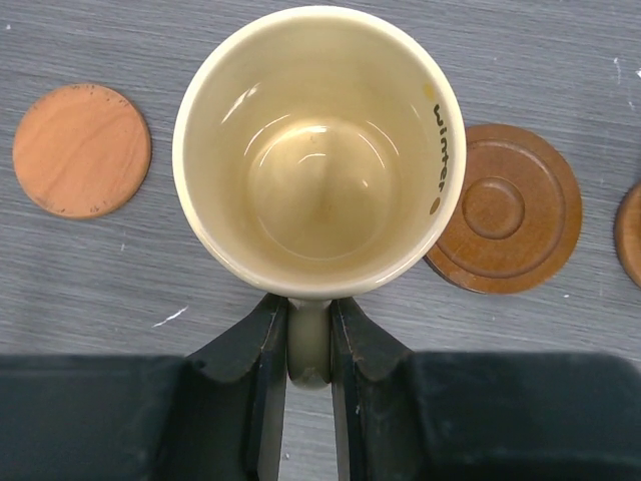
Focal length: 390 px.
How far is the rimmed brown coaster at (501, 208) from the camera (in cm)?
25.2
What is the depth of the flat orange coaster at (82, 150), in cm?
26.1
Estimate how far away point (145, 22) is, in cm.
26.9
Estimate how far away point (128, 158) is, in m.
0.254
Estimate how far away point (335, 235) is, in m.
0.140
